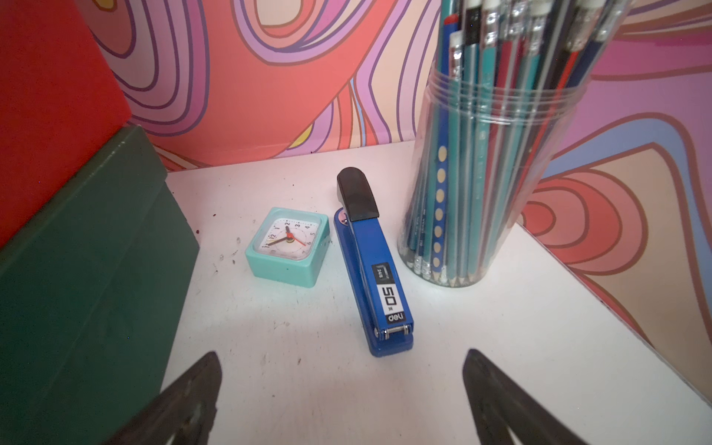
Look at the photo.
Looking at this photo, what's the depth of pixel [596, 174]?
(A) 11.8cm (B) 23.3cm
B
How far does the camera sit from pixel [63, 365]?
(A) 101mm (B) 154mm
A
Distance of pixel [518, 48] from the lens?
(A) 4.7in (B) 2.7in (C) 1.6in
A
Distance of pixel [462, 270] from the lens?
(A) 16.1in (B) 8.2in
B
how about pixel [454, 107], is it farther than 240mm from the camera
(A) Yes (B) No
B
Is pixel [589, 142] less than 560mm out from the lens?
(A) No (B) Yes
B
